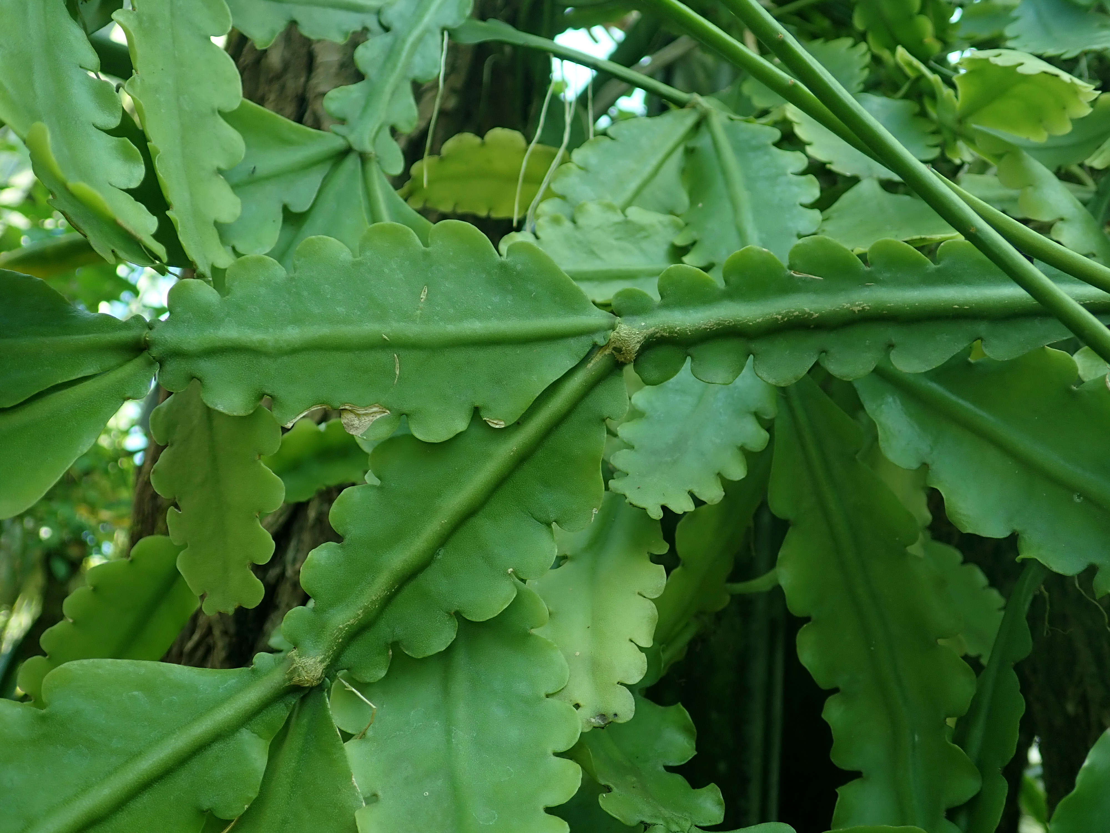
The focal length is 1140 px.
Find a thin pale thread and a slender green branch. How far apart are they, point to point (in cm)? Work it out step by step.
Thin pale thread: pixel (435, 108), depth ≈ 38.6 cm
Slender green branch: pixel (566, 52), depth ≈ 38.0 cm
Gap across the image ≈ 4.8 cm
Depth gap = 38.6 − 38.0 = 0.6 cm
Distance = √(gap across the image² + depth gap²) = √(4.8² + 0.6²) = 4.8 cm
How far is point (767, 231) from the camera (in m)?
0.318
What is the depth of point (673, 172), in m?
0.360
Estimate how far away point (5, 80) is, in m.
0.232
